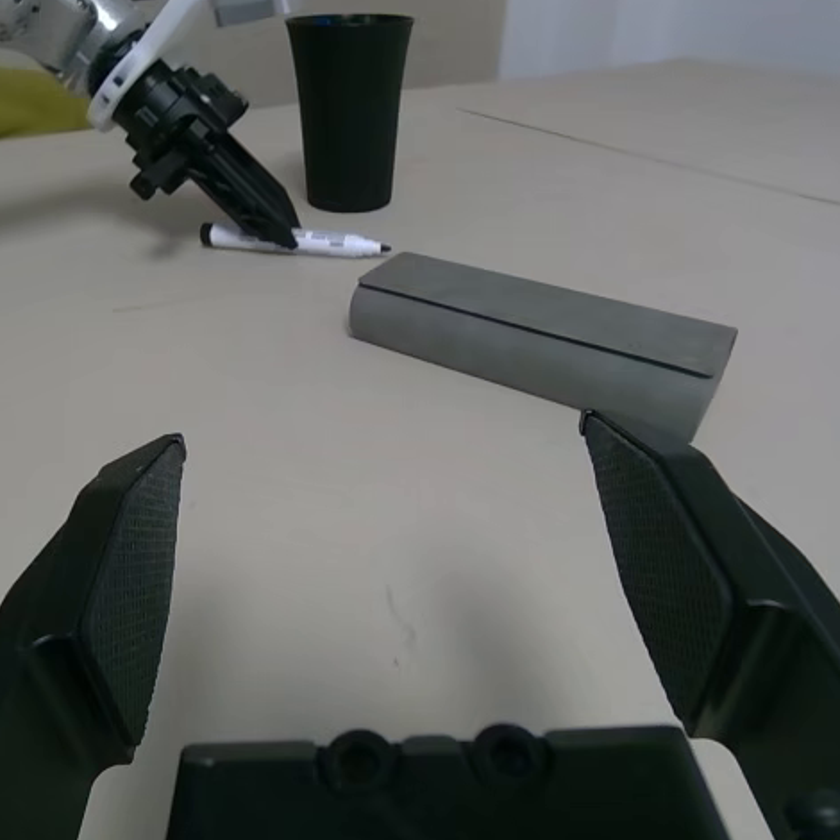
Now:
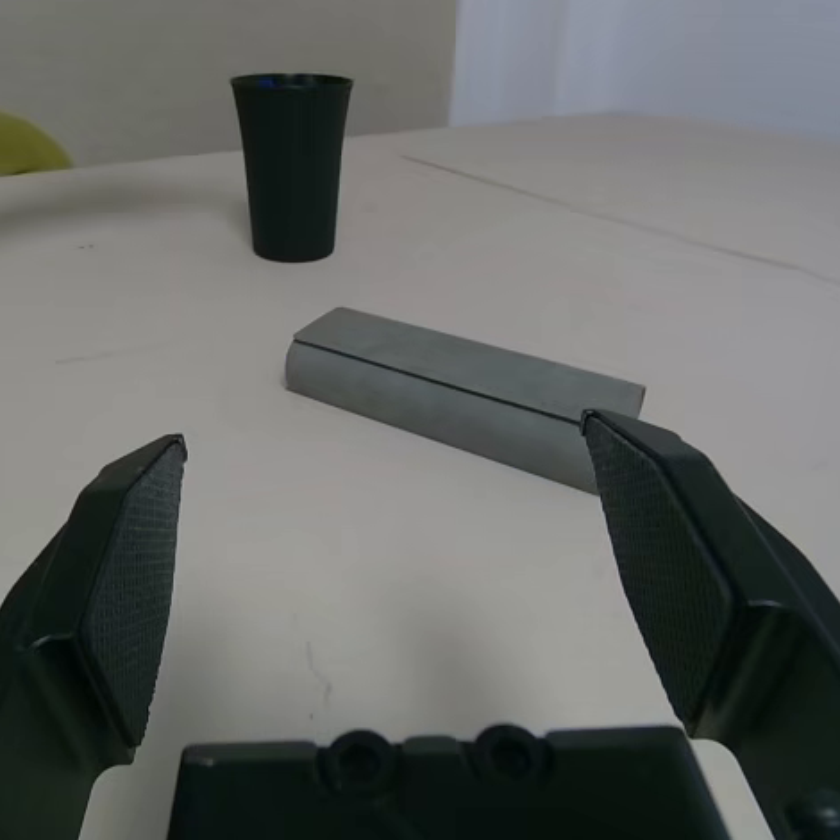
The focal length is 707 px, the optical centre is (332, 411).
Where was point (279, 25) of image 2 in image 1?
out of view
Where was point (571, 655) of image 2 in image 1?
hidden
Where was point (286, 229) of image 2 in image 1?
[343, 177]
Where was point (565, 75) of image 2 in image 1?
[627, 24]
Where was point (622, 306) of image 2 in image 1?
[701, 255]
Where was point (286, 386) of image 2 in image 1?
[351, 334]
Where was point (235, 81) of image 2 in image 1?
[290, 21]
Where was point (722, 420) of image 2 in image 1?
[818, 371]
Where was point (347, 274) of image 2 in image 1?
[408, 224]
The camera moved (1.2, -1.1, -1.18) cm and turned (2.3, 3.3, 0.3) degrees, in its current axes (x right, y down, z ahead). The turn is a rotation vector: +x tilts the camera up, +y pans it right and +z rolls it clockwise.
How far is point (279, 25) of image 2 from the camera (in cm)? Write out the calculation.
Same point in image 1: out of view, so can't triangulate
Depth ≈ 117.2 cm
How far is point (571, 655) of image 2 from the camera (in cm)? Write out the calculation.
Same point in image 1: hidden, so can't triangulate
Depth ≈ 22.6 cm
